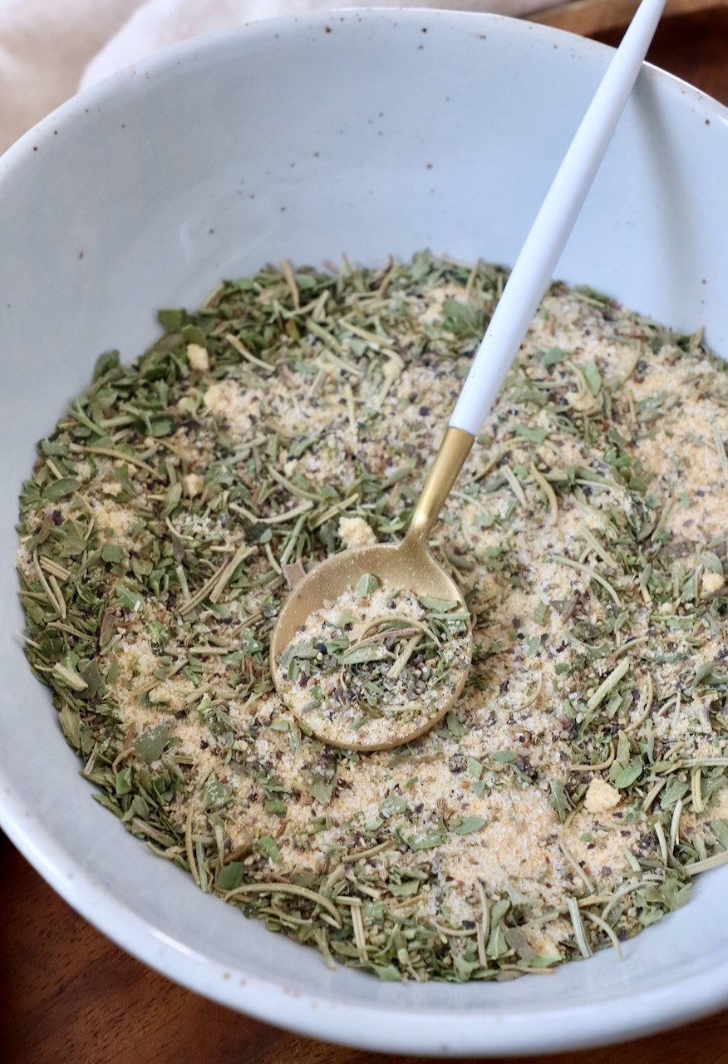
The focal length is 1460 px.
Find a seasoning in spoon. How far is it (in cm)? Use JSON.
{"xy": [375, 665], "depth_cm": 20.8}
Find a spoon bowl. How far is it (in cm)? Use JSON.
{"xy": [343, 581], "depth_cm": 21.6}
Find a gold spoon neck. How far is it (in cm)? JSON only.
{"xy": [440, 481], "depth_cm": 21.3}
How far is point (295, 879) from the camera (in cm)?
19.4
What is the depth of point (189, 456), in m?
0.228
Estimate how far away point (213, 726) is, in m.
0.205
